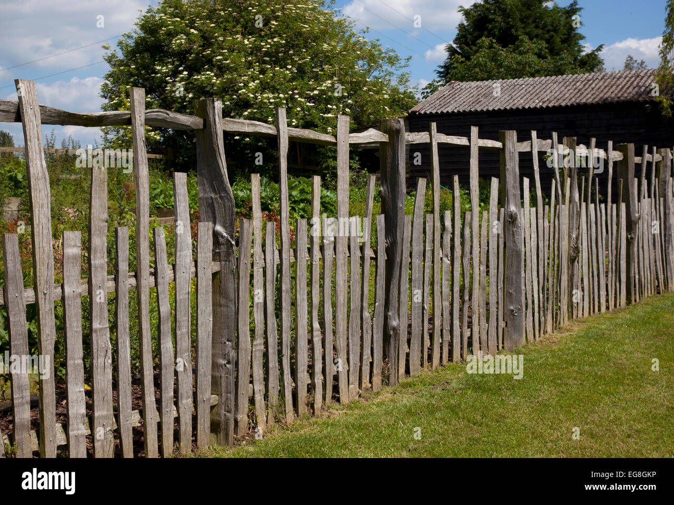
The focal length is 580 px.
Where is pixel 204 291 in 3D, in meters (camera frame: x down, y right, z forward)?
(0.24, -0.81, 3.54)

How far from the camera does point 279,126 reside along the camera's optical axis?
3900mm

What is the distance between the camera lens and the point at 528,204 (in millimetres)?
6251

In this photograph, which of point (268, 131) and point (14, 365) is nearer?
point (14, 365)

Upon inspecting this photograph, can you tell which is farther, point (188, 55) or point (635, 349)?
point (188, 55)

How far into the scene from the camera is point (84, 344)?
4.56 meters

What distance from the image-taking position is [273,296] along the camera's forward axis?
12.7ft

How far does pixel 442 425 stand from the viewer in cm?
412

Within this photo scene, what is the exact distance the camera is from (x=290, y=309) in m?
4.06

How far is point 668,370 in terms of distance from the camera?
212 inches

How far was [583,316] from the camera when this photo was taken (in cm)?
735

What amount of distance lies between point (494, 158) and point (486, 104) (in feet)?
6.12

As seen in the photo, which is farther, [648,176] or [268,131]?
[648,176]

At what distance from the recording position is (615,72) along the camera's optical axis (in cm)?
2091

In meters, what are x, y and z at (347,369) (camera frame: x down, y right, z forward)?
(0.91, 0.08, 4.50)

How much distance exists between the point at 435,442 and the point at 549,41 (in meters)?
35.3

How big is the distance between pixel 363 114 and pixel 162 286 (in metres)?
19.8

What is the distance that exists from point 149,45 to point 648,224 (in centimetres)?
2008

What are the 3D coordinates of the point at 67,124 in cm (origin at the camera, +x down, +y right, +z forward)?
(-68, -143, 306)

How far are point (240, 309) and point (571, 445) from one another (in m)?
2.40

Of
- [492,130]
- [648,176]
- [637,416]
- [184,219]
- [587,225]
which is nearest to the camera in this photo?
[184,219]

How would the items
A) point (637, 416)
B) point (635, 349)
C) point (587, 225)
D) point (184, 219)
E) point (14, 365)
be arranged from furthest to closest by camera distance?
point (587, 225) > point (635, 349) > point (637, 416) > point (184, 219) > point (14, 365)

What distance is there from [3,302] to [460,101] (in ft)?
64.4
